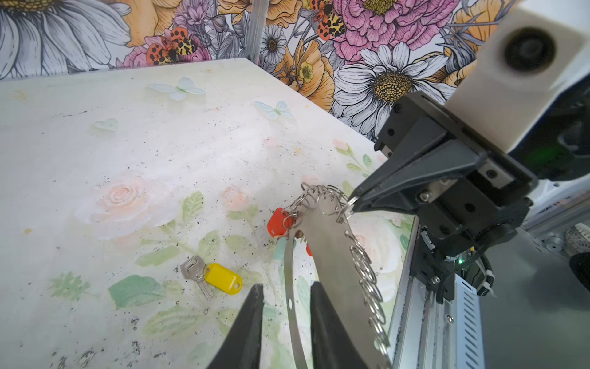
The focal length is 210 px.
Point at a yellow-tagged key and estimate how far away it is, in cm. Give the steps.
Location: (220, 277)
Endpoints: (205, 268), (240, 288)
Size in pixels = √((240 − 205)² + (288 − 268)²) = 40 px
True size ≈ 4.9 cm
Depth = focal length × true size / size in pixels = 210 × 4.9 / 40 = 25.7 cm
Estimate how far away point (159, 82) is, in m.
0.496
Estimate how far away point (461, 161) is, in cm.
13.0
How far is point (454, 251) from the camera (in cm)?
36.8
